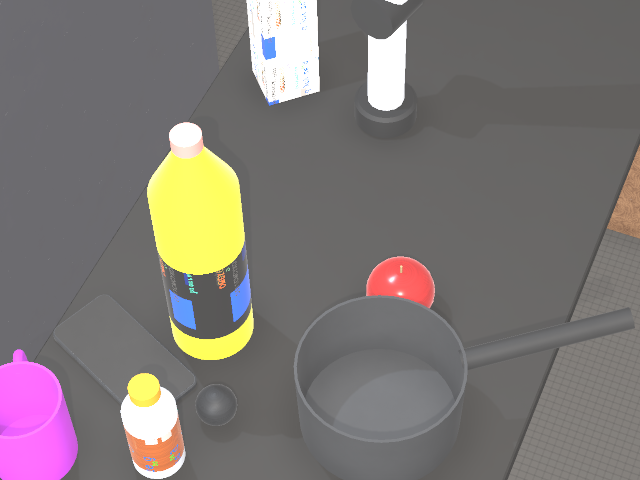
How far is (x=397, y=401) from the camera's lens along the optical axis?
1.520 m

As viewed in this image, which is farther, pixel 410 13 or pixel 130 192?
pixel 130 192

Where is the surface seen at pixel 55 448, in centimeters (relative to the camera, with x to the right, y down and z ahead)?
(-25.8, 20.4, 143.6)

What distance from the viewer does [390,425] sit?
4.930 ft

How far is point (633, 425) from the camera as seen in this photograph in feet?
7.576

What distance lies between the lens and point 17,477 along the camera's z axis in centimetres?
145.3

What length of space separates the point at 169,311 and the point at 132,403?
0.161 metres

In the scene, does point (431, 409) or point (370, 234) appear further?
point (370, 234)

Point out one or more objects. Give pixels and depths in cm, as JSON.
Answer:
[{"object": "pot", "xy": [401, 382], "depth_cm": 153.3}, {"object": "bottle", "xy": [152, 428], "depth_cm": 140.2}]

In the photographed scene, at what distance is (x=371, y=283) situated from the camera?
1552 millimetres

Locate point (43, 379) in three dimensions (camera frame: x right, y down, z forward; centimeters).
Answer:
(-27.4, 13.8, 145.7)

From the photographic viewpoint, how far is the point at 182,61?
250.8 cm

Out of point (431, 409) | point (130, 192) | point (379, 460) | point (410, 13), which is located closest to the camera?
point (379, 460)

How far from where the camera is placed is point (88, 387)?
154.3 centimetres

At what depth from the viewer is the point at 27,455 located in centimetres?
141.9

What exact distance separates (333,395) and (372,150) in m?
0.340

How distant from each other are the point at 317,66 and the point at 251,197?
0.610 ft

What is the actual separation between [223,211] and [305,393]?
0.804ft
